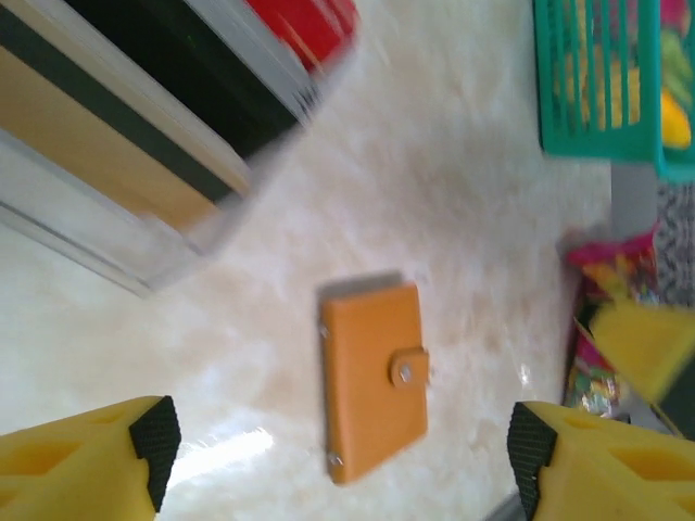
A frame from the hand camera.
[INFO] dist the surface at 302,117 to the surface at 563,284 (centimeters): 43.0
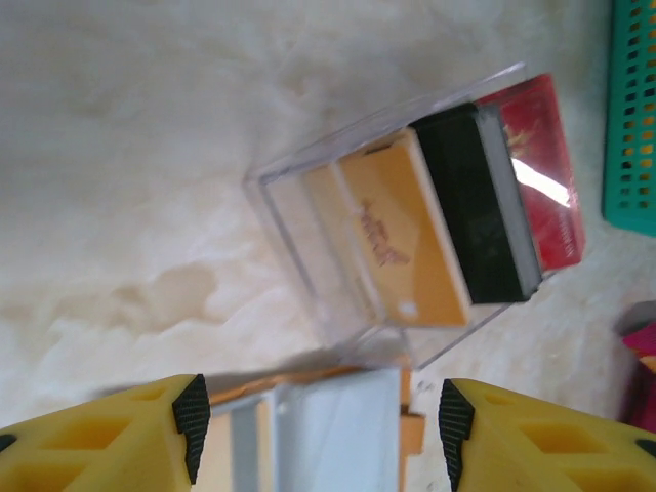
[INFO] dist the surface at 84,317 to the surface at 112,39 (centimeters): 10.3
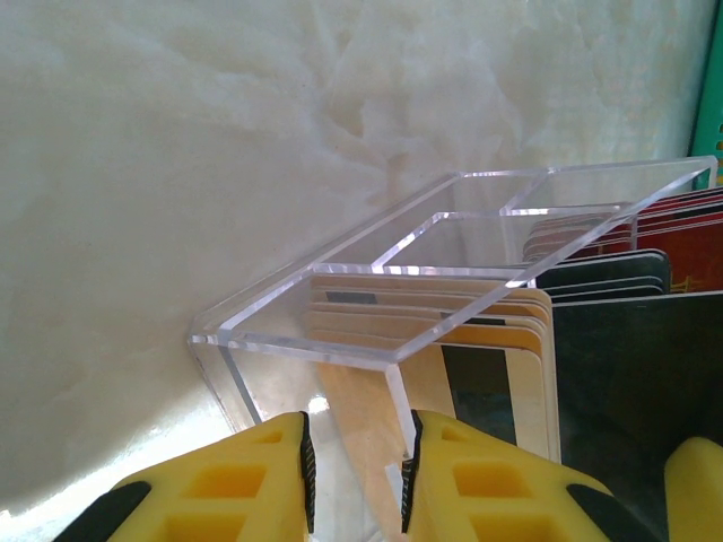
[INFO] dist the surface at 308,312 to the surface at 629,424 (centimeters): 7.5
